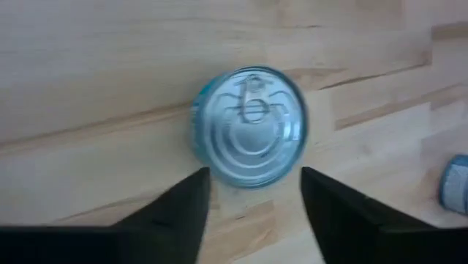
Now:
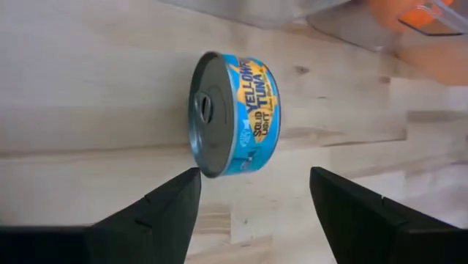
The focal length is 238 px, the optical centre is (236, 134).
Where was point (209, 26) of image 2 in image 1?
out of view
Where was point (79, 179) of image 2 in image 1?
[15, 175]
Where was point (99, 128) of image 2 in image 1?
[22, 112]
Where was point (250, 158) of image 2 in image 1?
moved
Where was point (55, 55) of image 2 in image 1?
out of view
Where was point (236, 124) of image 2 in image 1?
moved
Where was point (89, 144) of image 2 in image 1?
[15, 133]
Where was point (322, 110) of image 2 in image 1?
[313, 43]
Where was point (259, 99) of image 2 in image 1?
moved
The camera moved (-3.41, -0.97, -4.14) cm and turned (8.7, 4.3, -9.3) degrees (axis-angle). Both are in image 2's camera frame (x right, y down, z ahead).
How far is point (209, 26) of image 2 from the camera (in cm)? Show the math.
In image 1: out of view, so can't triangulate
Depth by eye: about 20.1 cm
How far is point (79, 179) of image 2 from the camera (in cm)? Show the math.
In image 1: (15, 175)
Lens distortion: small
Corrected for the turn = (15, 175) rotated by (-8.7, -4.3, 9.3) degrees = (-35, 176)
Shift in x = -35 - 79 = -114 px
Pixels from centre = -35 - 236 = -271 px
Depth = (focal length * move right - pixels from centre * move ahead) / shift = (238 * (-3.41) - (-271) * (-4.14)) / (-114) = (-811.58 - 1121.94) / (-114) = -1933.52 / (-114) = 17.0 cm
